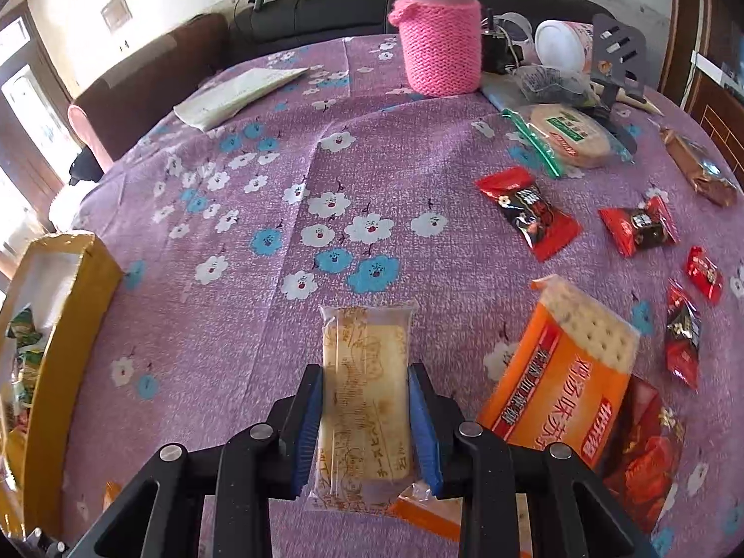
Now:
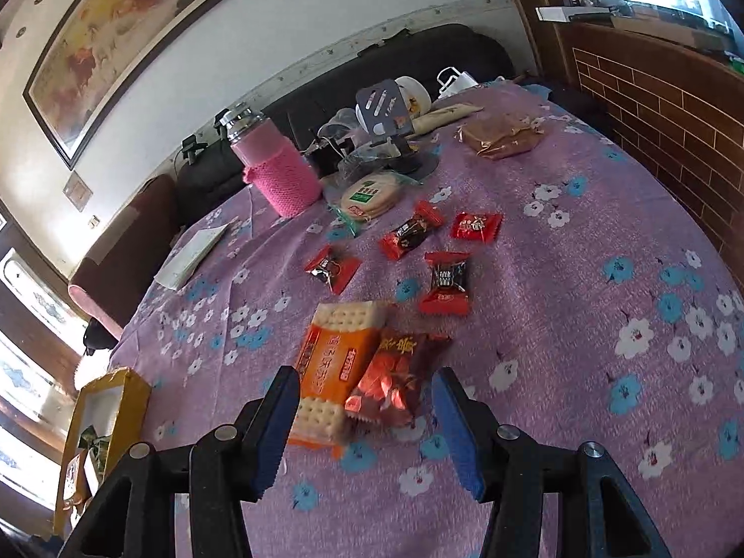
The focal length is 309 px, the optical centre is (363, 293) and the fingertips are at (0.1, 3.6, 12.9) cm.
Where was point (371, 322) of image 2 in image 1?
[630, 364]
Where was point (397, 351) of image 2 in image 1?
[675, 438]
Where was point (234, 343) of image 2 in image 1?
[310, 259]
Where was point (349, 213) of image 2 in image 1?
[549, 141]
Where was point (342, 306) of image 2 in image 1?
[590, 305]
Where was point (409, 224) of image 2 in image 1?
[650, 218]
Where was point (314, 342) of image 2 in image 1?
[548, 352]
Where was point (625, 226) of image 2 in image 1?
out of view
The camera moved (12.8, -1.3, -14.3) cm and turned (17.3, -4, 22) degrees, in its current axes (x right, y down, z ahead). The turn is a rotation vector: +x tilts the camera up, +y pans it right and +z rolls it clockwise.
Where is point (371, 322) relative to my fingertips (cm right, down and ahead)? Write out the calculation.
In image 1: (630, 364)
Lens distortion: too large to triangulate
Estimated depth ~ 22.3 cm
Right of the camera = (x - centre x) * depth / focal length = (371 - 363) * 22.3 / 309 = 0.6 cm
Down from the camera = (y - centre y) * depth / focal length = (322 - 293) * 22.3 / 309 = 2.1 cm
From the fingertips = (right, down, depth) - fingertips = (0.6, 2.1, 22.3) - (0.1, 3.6, 12.9) = (0.5, -1.5, 9.4) cm
If I closed now, would that point be between the fingertips? no
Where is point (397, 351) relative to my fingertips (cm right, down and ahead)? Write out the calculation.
In image 1: (675, 438)
Lens distortion: too large to triangulate
Estimated depth ~ 18.7 cm
Right of the camera = (x - centre x) * depth / focal length = (397 - 363) * 18.7 / 309 = 2.1 cm
Down from the camera = (y - centre y) * depth / focal length = (351 - 293) * 18.7 / 309 = 3.5 cm
From the fingertips = (right, down, depth) - fingertips = (2.1, 3.5, 18.7) - (0.1, 3.6, 12.9) = (2.0, -0.1, 5.8) cm
If I closed now, would that point be between the fingertips? no
